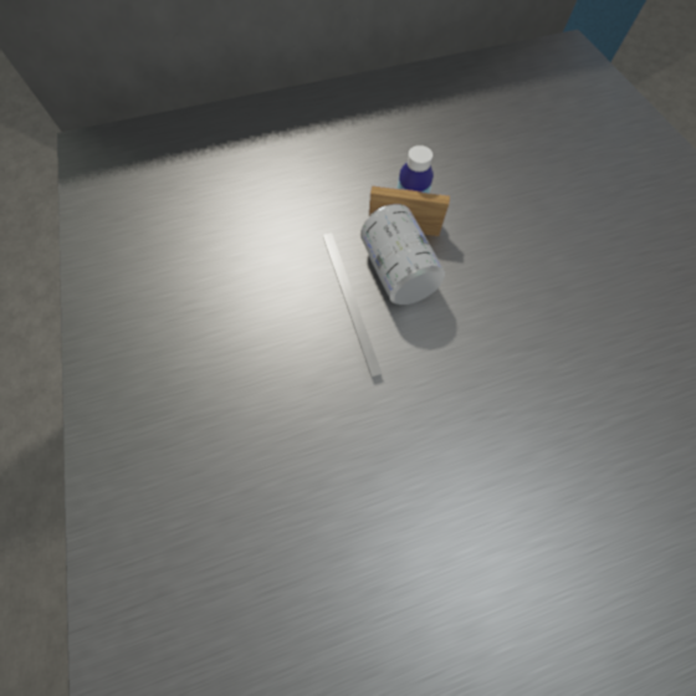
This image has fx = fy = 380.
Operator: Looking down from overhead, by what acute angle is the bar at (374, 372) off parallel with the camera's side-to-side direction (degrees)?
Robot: 73°
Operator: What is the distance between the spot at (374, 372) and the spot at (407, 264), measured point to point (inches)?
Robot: 5.2 in
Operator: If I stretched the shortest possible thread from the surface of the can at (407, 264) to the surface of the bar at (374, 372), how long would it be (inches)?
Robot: 1.4 in
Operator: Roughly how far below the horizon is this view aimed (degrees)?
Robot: 66°
